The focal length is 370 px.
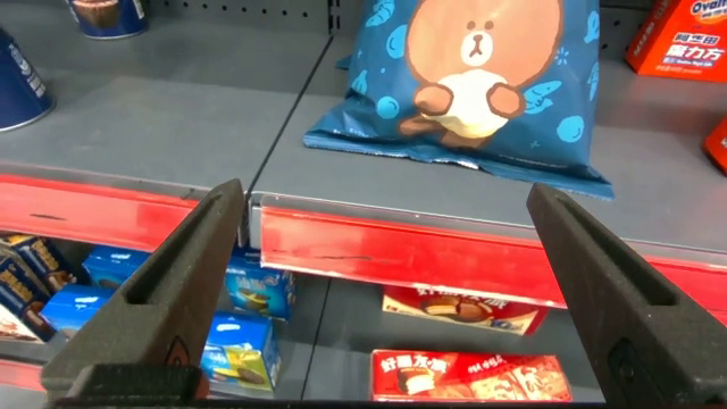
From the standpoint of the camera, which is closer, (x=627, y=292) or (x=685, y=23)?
(x=627, y=292)

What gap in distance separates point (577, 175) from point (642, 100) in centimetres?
18.4

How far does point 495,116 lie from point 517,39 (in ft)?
0.16

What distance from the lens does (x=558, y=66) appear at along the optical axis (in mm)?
223

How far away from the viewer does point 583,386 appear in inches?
22.80

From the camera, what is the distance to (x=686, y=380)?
0.06 meters

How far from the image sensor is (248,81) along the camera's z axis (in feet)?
1.16

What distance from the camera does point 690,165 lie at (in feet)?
0.93

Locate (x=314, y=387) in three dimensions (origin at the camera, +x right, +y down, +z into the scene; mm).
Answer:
(-71, 276, 551)

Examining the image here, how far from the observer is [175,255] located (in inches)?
3.42

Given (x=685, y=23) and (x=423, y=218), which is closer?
(x=423, y=218)

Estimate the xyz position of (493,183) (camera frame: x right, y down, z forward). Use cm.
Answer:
(9.1, -1.4, 25.5)

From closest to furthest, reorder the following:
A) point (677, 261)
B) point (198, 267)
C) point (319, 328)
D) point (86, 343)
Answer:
1. point (86, 343)
2. point (198, 267)
3. point (677, 261)
4. point (319, 328)

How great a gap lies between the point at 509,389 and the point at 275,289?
0.35 m

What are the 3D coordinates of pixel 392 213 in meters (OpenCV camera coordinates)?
(0.019, 0.006, 0.233)

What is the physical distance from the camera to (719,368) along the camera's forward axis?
0.205ft

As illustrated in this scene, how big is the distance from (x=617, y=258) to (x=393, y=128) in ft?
0.62

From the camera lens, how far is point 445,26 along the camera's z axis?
0.797 ft

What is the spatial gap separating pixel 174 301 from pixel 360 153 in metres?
0.21

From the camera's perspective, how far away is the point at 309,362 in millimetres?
578

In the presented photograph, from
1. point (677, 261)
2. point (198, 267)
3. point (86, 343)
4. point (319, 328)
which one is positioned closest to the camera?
point (86, 343)

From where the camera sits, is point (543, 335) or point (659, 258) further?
point (543, 335)

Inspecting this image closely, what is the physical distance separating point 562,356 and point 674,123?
43.2 cm
